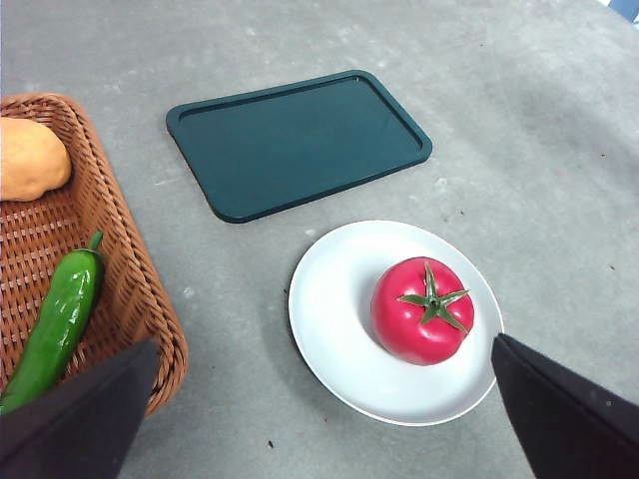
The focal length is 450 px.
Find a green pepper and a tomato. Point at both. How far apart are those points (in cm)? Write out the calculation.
Green pepper: at (65, 308), depth ≈ 31.0 cm
Tomato: at (422, 313), depth ≈ 33.2 cm
Offset in the image plane ≈ 24.8 cm
Depth offset = 33.2 - 31.0 = 2.2 cm
Straight-line distance = sqrt(offset in the image plane^2 + depth offset^2) = sqrt(24.8^2 + 2.2^2) = 24.9 cm
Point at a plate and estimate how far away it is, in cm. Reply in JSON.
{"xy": [395, 391], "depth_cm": 35.7}
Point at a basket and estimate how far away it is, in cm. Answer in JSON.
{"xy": [43, 229], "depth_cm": 37.2}
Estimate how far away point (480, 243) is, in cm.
46.5
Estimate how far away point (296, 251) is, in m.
0.418
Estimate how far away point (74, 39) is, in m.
0.528
